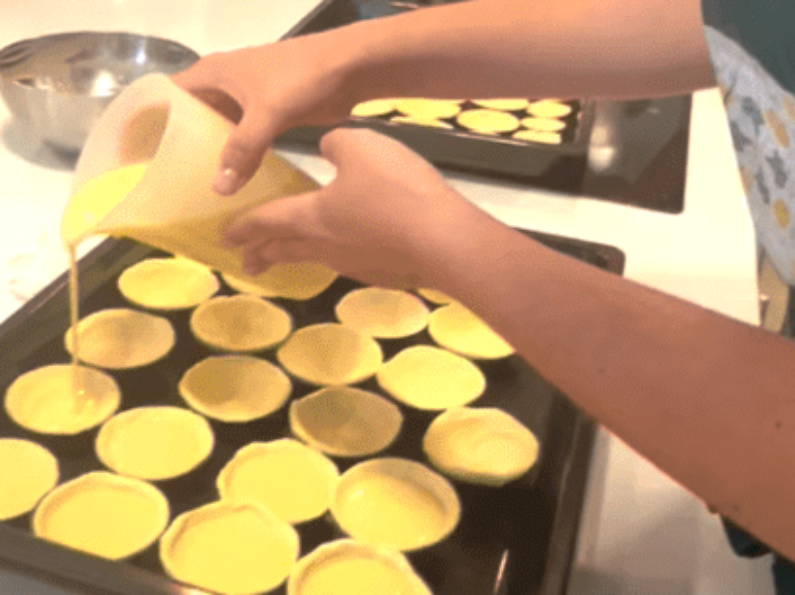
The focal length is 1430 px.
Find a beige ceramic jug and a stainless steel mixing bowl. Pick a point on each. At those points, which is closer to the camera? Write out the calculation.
Beige ceramic jug: at (168, 175), depth: about 80.9 cm
Stainless steel mixing bowl: at (76, 78), depth: about 126.3 cm
Compare the depths: 80.9 < 126.3
Closer: beige ceramic jug
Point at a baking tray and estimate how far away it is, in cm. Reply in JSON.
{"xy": [459, 574], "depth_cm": 74.3}
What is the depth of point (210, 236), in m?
0.844
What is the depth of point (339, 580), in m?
0.725
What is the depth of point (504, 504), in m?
0.792
